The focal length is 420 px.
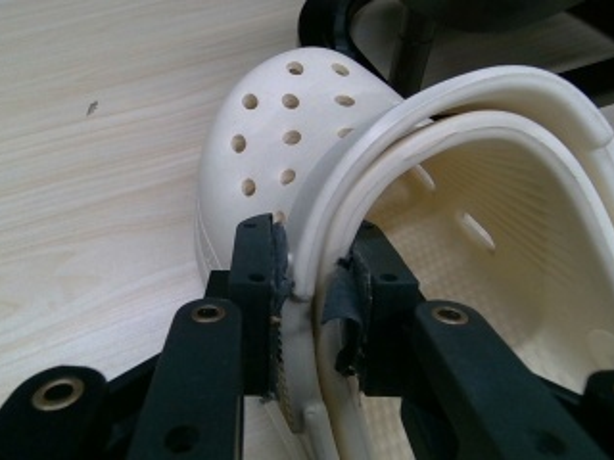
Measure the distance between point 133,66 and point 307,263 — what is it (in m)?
0.300

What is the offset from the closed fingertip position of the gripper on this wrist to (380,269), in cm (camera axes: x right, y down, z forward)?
(1.5, 0.0, -3.1)

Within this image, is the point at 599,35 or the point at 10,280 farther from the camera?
the point at 599,35

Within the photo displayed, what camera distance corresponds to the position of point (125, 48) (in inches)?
13.04

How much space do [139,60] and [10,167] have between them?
0.431ft

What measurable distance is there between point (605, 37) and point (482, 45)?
3.70 inches

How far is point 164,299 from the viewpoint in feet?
0.664

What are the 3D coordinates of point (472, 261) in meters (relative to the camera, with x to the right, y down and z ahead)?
(0.067, 0.013, 0.175)

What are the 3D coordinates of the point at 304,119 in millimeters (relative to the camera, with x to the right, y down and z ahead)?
(-1, -41, 155)

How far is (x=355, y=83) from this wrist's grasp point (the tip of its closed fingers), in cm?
9.0

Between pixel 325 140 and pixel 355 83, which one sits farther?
pixel 355 83

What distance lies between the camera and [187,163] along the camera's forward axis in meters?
0.256

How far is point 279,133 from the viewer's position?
153 mm

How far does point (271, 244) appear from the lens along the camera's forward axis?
0.306 feet

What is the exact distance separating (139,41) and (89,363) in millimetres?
272

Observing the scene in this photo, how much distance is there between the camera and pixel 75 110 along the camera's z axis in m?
0.285

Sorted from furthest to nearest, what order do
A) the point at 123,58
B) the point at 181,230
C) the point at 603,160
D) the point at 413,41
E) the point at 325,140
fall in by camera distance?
1. the point at 123,58
2. the point at 181,230
3. the point at 413,41
4. the point at 325,140
5. the point at 603,160

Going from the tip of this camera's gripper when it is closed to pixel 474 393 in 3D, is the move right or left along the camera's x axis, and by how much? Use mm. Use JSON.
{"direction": "right", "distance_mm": 23}

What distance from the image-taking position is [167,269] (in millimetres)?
213

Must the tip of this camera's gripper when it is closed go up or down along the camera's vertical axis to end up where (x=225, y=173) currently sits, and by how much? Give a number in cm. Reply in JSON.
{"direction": "up", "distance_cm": 2.8}

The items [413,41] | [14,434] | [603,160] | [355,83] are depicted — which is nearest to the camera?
[14,434]

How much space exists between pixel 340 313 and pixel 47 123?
0.940 ft

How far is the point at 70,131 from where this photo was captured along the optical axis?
273mm

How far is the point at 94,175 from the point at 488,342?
24.8cm

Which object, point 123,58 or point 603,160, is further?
point 123,58

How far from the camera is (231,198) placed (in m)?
0.141

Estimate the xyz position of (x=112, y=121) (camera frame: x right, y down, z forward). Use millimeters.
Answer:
(-136, -76, 278)
